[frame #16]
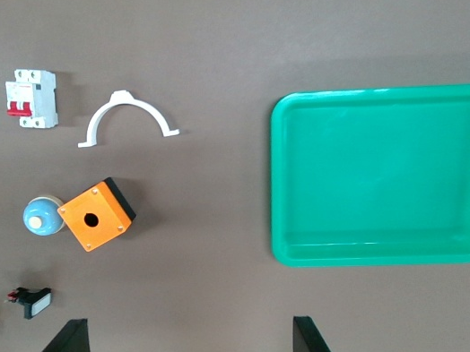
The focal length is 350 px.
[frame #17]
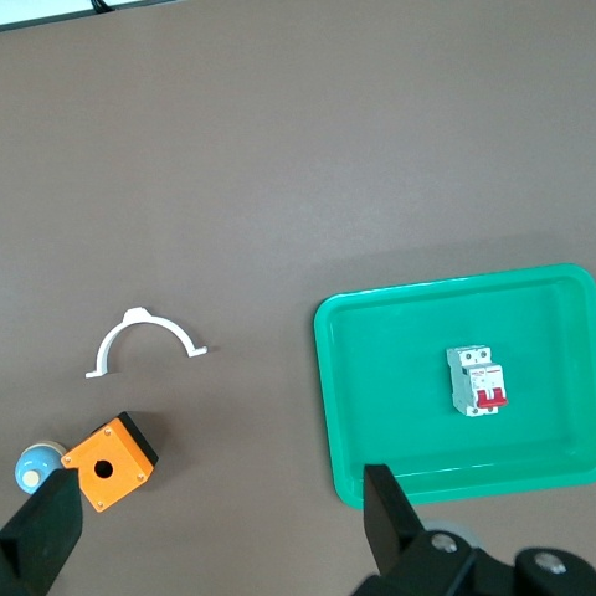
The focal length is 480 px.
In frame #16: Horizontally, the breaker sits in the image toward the left.
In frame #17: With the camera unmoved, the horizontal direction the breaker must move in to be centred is left.
